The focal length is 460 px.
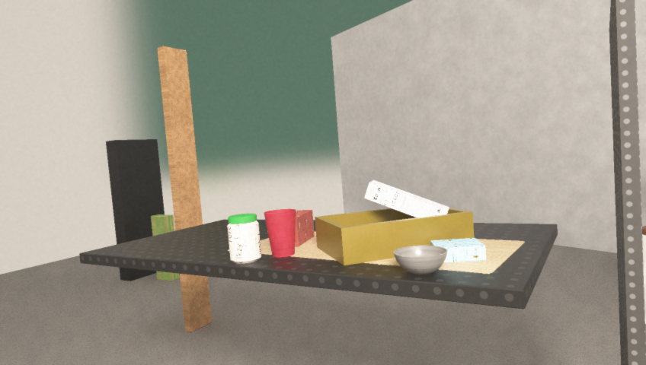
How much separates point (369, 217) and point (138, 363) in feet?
5.406

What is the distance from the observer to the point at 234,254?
3.303ft

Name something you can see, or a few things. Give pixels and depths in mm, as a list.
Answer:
- box (403, 201): 1036 mm
- bowl (420, 262): 790 mm
- cup (281, 231): 1028 mm

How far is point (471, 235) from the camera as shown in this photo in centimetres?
100.1

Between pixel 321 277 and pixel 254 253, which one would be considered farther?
pixel 254 253

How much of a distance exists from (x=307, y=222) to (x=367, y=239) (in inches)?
12.20

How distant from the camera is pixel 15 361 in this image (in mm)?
2334

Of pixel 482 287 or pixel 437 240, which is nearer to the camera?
pixel 482 287

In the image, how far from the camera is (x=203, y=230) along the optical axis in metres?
1.526

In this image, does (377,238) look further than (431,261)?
Yes

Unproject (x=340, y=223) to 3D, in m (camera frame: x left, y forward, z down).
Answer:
(-0.043, 1.114, 0.098)

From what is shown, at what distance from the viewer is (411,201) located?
1030mm

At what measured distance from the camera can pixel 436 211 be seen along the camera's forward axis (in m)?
1.016

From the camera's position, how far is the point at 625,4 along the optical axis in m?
0.585

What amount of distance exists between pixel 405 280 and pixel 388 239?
0.166 m

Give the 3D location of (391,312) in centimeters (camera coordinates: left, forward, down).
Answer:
(-38.7, 262.5, 73.7)

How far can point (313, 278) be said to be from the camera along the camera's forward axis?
88.6cm

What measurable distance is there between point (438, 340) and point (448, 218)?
1422 millimetres
